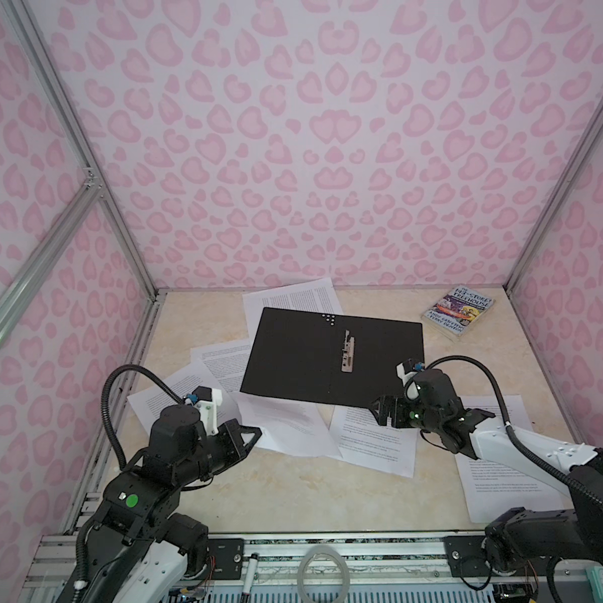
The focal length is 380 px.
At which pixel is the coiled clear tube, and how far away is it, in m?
(317, 548), 0.785 m
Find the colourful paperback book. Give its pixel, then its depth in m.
(459, 309), 1.147 m
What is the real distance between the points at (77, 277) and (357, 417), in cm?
76.2
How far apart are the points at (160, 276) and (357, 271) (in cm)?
64.4
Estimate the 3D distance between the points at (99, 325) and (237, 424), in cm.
59.2
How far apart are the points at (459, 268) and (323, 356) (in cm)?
53.7
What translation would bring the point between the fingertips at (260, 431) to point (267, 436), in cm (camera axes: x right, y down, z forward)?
1.4, 1.0, 0.2
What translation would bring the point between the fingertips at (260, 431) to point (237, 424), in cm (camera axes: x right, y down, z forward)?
-2.7, -3.3, -7.7
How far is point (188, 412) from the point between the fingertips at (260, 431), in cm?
19.6
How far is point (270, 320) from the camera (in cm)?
115.1
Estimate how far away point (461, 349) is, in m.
1.084
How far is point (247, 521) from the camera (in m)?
0.801
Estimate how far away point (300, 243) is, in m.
1.137
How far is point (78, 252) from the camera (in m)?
0.910
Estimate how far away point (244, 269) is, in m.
1.211
